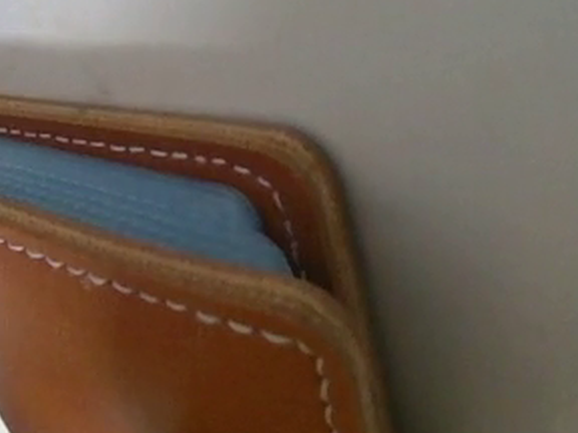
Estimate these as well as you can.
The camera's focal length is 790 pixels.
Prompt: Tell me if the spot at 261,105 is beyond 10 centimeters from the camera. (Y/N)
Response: N

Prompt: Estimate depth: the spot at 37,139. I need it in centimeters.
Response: It's about 8 centimeters away.

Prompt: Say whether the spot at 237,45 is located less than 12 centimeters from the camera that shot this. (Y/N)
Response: Y

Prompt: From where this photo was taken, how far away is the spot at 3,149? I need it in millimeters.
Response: 86 millimeters or so.

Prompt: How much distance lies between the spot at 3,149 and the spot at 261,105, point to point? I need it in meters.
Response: Around 0.04 meters.

